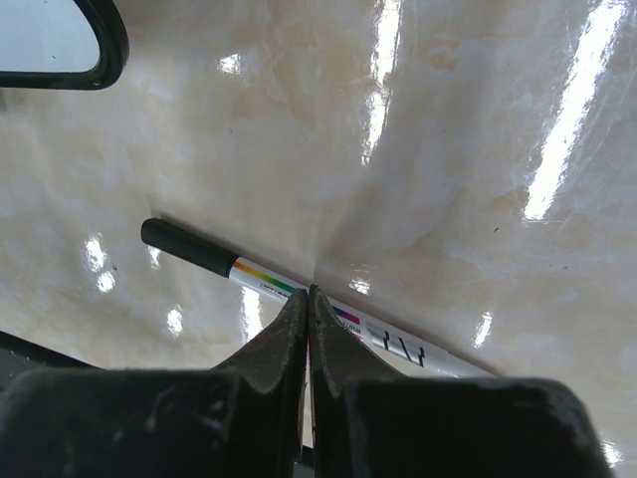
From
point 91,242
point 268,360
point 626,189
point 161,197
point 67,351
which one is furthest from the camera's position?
point 67,351

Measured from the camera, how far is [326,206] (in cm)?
14.0

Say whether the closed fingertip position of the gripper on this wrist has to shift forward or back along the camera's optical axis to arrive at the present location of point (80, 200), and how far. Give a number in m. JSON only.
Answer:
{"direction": "forward", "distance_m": 0.036}

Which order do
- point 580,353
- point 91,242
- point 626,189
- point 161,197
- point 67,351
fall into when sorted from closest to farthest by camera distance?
point 626,189 → point 580,353 → point 161,197 → point 91,242 → point 67,351

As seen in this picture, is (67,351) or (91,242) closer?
(91,242)

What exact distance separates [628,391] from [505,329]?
47mm

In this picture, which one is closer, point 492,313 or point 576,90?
point 576,90

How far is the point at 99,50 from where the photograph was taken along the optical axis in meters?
0.094

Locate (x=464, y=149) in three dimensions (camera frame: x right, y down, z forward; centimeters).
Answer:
(4.3, -2.7, 11.4)

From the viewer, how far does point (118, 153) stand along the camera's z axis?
161mm

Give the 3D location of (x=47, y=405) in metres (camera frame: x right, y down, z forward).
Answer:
(-0.022, 0.014, 0.032)

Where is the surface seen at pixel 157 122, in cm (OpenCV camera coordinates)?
(-6.1, -4.5, 14.6)

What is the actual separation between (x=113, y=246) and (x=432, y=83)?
16.6 cm

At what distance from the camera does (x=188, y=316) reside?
0.203 metres

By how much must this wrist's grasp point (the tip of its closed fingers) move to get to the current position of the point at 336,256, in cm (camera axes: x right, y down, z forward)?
(1.1, -1.5, 0.1)

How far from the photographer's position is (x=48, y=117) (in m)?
0.164

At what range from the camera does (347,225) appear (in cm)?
14.1

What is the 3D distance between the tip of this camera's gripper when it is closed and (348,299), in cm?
1.9

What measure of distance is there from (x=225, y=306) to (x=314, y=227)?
70 millimetres

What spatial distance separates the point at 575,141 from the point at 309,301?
9.0 cm

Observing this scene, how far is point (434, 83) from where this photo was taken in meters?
0.108

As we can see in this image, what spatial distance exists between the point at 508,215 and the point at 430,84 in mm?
46

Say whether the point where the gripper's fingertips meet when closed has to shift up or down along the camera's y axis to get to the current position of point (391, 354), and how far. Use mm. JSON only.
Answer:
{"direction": "down", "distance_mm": 27}

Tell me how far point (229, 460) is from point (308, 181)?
112mm

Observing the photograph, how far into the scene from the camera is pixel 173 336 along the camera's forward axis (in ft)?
0.713

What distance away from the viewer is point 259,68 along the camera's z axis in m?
0.122

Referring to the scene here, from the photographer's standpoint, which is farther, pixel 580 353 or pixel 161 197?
pixel 161 197
